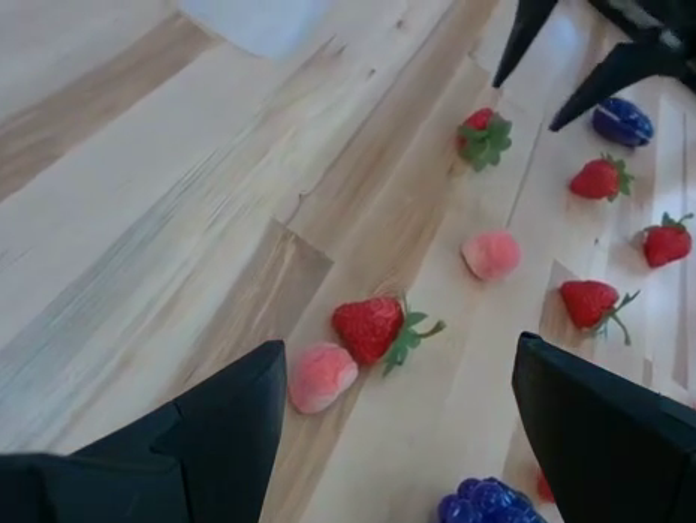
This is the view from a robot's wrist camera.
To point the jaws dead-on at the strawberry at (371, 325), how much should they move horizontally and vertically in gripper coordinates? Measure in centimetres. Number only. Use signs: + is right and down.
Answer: -0.1, 4.5
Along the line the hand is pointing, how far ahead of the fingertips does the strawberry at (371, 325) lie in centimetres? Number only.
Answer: 10.9
